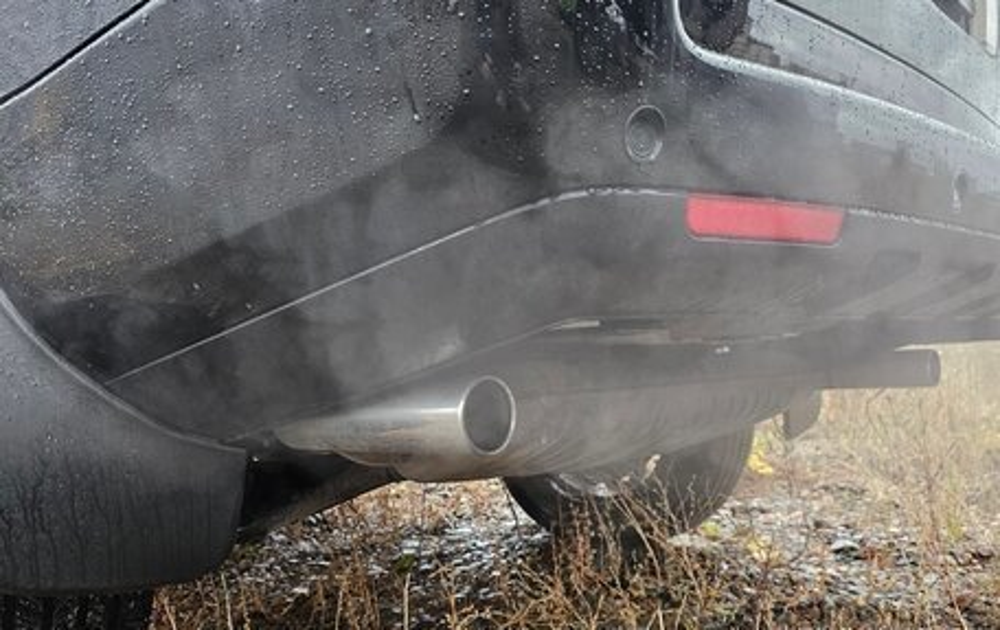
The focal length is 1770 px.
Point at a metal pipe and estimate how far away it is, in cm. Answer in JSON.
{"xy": [417, 426], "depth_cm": 174.0}
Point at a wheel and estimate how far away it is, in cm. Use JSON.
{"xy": [643, 484], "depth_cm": 301.3}
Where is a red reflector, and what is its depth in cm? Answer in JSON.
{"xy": [764, 220], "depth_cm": 178.0}
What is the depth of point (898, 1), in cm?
195.2
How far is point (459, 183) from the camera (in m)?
1.630
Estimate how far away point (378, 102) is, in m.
1.611
